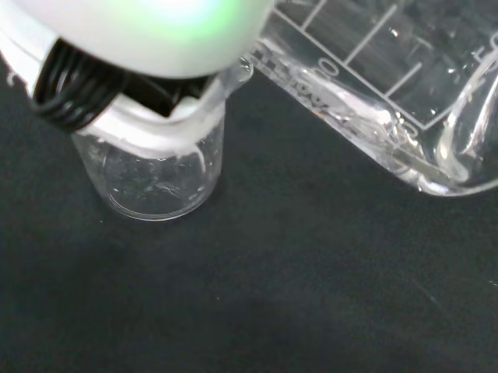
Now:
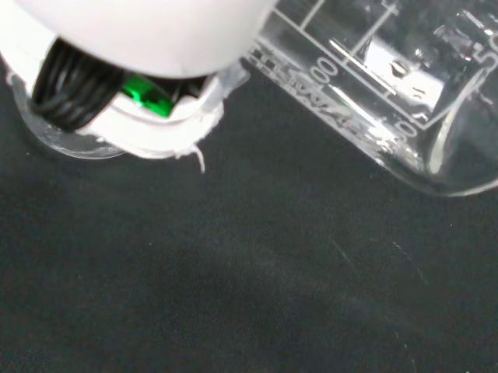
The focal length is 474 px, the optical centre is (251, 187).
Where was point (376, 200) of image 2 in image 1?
[462, 236]
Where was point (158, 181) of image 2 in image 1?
[222, 235]
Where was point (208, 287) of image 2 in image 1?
[281, 341]
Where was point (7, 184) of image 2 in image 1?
[83, 250]
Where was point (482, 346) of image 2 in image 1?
out of view
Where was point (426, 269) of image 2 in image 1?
out of view
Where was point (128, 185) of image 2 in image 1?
[194, 241]
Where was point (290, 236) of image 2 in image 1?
[367, 282]
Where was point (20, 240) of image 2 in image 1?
[95, 302]
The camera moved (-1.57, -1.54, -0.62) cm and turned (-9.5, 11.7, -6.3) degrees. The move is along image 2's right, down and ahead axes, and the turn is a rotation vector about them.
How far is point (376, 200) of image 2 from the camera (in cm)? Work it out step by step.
In image 1: (462, 236)
Lens distortion: small
With the camera's turn undone = (462, 236) rotated by (9.5, -11.7, 6.3) degrees = (351, 173)
Shift in y = 173 − 200 = -27 px
Pixels from centre = 173 − 187 = -14 px
Depth = (focal length × move down − pixels from centre × move ahead) / shift = (474 × (-1.54) − (-14) × (-0.62)) / (-27) = (-729.96 − 8.68) / (-27) = -738.64 / (-27) = 27.4 cm
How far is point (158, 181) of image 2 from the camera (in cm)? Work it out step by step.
In image 1: (222, 235)
Lens distortion: small
With the camera's turn undone = (222, 235) rotated by (9.5, -11.7, 6.3) degrees = (121, 147)
Shift in x = 121 − 158 = -37 px
Pixels from centre = 121 − 251 = -130 px
Depth = (focal length × move right − pixels from centre × move ahead) / shift = (474 × (-1.57) − (-130) × (-0.62)) / (-37) = (-744.18 − 80.6) / (-37) = -824.78 / (-37) = 22.3 cm
